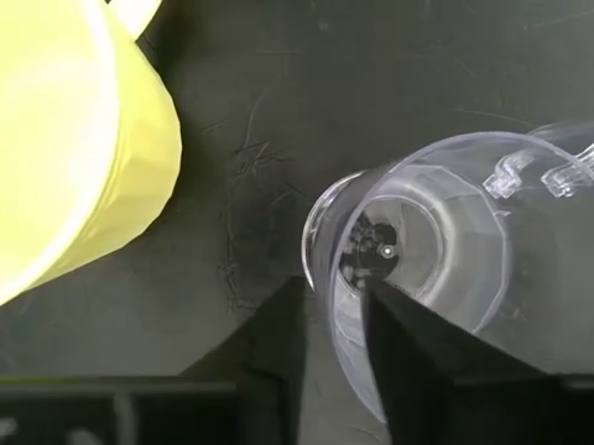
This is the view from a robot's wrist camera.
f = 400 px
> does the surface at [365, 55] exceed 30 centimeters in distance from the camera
no
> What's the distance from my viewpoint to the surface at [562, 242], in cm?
16.1
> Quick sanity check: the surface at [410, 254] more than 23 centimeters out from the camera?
no
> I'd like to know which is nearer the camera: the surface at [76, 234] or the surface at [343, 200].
surface at [76, 234]
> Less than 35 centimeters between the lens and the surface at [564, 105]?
yes
